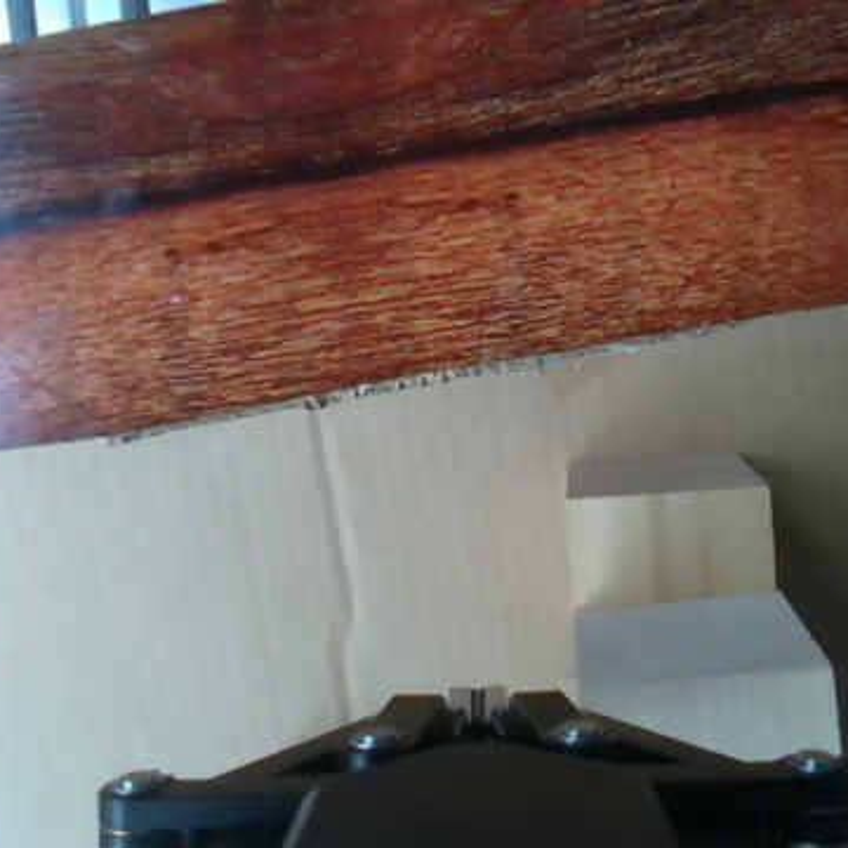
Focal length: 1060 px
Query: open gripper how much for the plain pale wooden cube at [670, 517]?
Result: About 5.7 centimetres
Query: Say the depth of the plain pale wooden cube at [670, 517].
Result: About 30.3 centimetres
